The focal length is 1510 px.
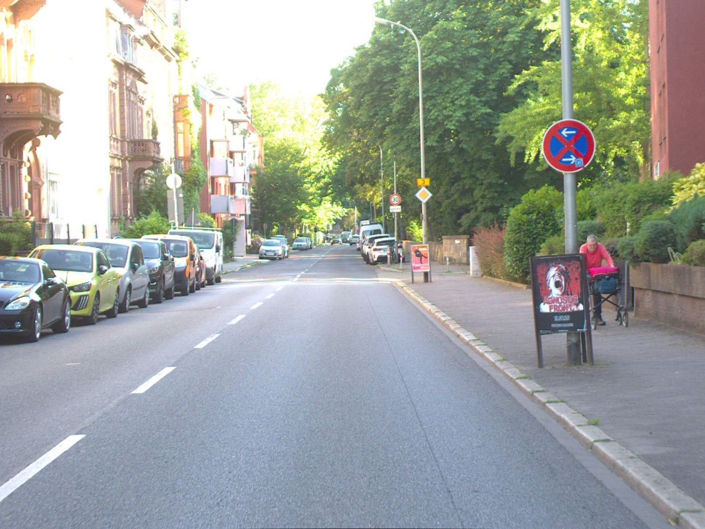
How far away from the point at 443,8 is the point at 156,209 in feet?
56.5

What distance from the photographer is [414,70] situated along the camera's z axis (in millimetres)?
73995

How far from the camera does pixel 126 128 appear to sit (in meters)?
68.0

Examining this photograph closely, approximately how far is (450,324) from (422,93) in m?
46.2

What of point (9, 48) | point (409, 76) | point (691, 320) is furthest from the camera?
point (409, 76)

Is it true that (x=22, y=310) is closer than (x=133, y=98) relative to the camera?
Yes

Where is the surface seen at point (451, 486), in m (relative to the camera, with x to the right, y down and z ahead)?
(0.61, 1.37, 9.38)

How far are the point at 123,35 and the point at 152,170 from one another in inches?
336

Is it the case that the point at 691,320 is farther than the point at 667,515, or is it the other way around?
the point at 691,320

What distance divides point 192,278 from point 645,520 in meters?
34.8

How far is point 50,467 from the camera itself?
33.1 ft

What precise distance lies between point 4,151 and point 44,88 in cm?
225

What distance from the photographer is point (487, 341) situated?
70.7 feet

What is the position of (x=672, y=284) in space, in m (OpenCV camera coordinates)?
(4.80, 0.30, 22.66)

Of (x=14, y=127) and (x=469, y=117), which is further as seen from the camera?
(x=469, y=117)

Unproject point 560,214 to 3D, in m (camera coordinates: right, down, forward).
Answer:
(5.48, -1.31, 39.79)

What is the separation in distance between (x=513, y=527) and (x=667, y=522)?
0.89m

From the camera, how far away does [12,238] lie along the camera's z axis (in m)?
37.8

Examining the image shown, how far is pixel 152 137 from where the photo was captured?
74616mm

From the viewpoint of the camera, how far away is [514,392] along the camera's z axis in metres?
15.1

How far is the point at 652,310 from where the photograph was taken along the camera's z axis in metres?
24.5

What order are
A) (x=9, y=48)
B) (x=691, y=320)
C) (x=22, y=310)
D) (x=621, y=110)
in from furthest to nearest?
1. (x=621, y=110)
2. (x=9, y=48)
3. (x=22, y=310)
4. (x=691, y=320)

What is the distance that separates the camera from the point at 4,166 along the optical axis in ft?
141
